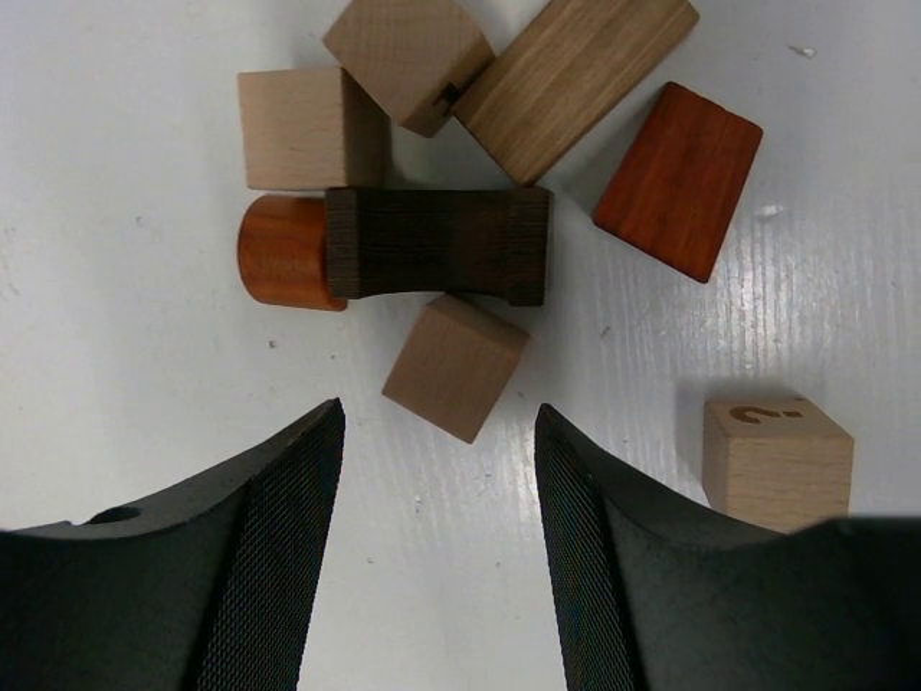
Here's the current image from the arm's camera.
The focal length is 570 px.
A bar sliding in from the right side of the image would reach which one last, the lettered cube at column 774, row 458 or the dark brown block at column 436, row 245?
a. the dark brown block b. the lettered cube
a
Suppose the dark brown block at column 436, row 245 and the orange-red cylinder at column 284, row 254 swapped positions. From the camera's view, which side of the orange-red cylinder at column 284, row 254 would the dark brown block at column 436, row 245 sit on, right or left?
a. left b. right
a
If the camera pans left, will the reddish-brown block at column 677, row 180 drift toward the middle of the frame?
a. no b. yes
a
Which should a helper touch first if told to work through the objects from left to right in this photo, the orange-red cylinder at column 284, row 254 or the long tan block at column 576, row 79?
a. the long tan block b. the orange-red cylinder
b
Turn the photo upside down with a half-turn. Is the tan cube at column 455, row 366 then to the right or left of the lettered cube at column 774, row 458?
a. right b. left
a
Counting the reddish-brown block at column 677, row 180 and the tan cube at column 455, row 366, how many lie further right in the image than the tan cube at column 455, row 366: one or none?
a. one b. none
a
